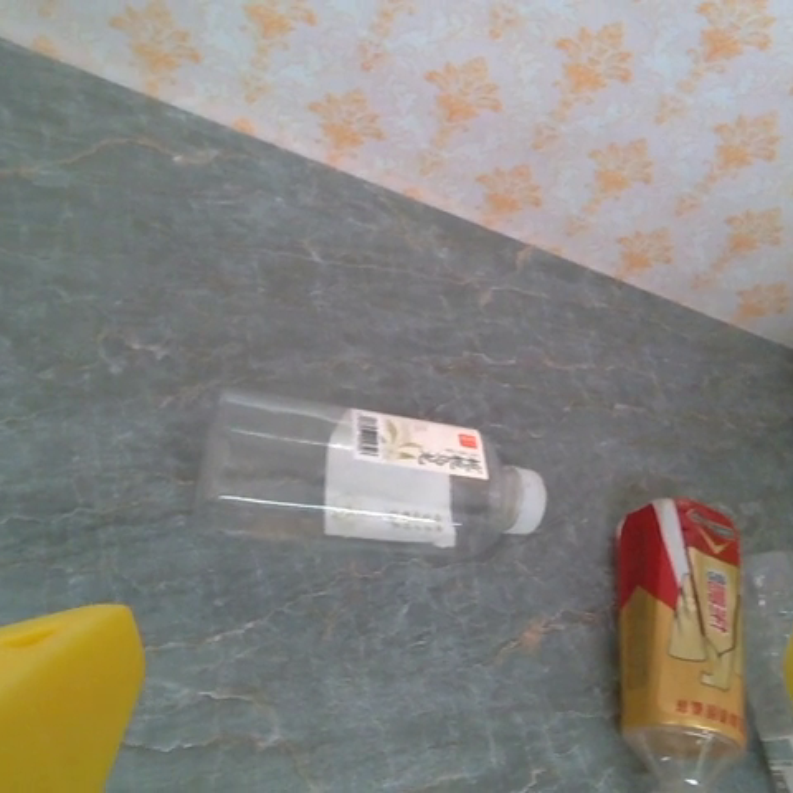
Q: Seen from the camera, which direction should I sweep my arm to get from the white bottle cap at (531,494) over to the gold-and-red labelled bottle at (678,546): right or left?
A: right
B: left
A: A: right
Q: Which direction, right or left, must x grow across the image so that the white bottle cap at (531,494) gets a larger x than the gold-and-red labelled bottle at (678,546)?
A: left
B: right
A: A: left
